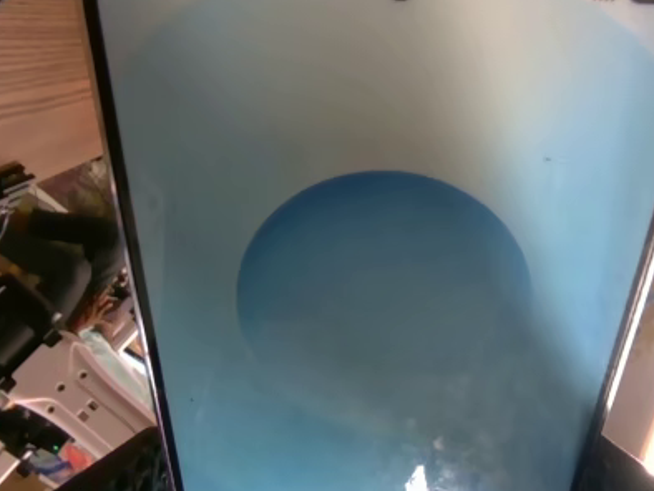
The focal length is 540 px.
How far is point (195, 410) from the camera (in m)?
0.09
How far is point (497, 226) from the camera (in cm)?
7.0
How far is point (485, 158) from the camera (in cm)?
6.6
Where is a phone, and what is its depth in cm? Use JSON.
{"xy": [397, 130], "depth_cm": 6.6}
